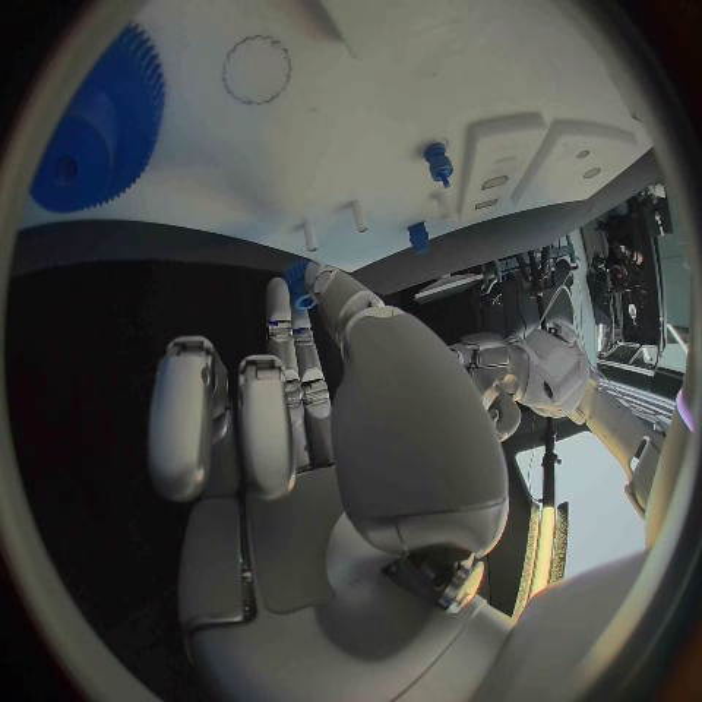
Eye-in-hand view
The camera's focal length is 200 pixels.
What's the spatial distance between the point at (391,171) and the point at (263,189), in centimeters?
8.3 centimeters or so.
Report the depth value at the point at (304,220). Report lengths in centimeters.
I'd estimate 14.1 centimeters.
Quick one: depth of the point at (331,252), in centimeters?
The point at (331,252) sits about 22.0 centimeters away.
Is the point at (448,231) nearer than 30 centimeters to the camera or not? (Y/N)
Y
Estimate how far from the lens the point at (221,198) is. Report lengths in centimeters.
Close to 8.6 centimeters.
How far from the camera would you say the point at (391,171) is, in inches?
4.4 inches, roughly.
